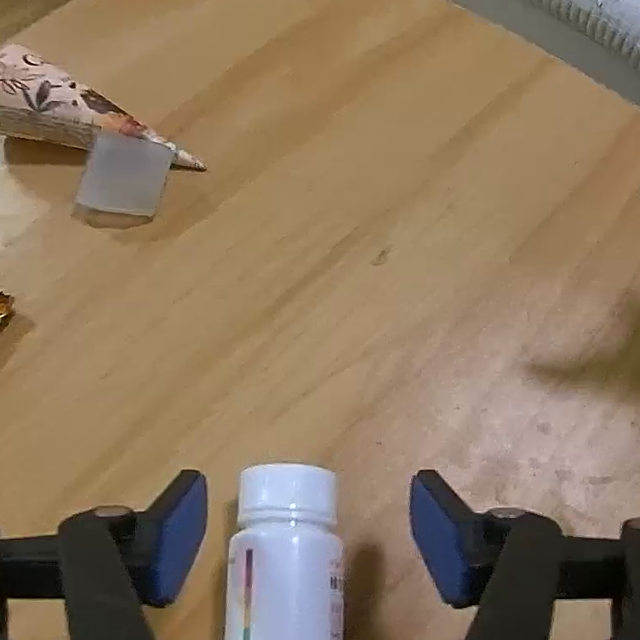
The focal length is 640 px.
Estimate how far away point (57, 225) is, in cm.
25.6
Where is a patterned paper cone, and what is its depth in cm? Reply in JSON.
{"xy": [54, 110], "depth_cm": 25.5}
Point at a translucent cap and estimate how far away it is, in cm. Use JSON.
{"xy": [122, 182], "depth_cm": 25.2}
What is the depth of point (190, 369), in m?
0.224
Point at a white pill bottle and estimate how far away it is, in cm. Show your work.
Location: (288, 557)
Edges: (227, 558), (343, 561)
Span in the image = √((343 − 227)² + (561 − 558)²) = 116 px
True span ≈ 3.2 cm
Depth = focal length × true span / span in the image = 640 × 3.2 / 116 = 17.7 cm
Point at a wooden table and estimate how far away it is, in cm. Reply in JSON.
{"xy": [403, 208], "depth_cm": 25.3}
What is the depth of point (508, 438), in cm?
20.8
